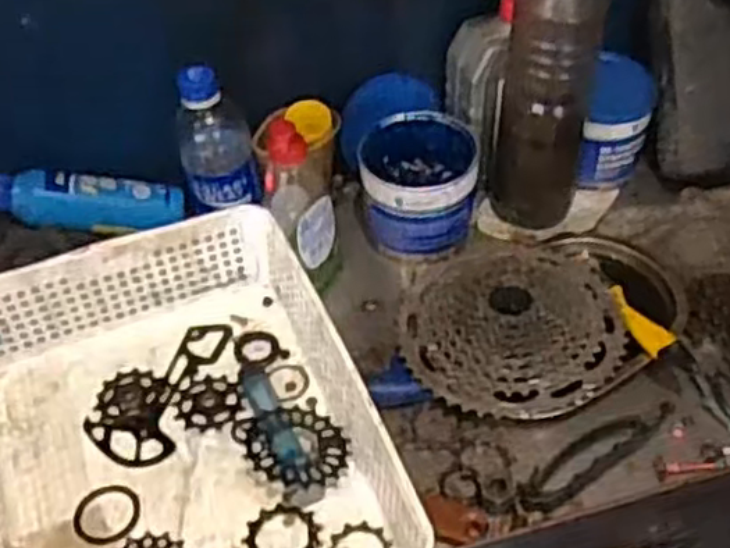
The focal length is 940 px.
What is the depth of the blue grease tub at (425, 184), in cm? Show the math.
Edges: (418, 111), (418, 257)
Actual size ≈ 12.9 cm
Apparent size = 257 − 111 = 146 px
Depth = focal length × actual size ÷ apparent size = 940 × 12.9 ÷ 146 = 83.1 cm
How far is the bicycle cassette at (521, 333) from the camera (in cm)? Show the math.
Edges: (401, 355), (640, 355)
Actual size ≈ 19.2 cm
Apparent size = 640 − 401 = 239 px
Depth = focal length × actual size ÷ apparent size = 940 × 19.2 ÷ 239 = 75.5 cm
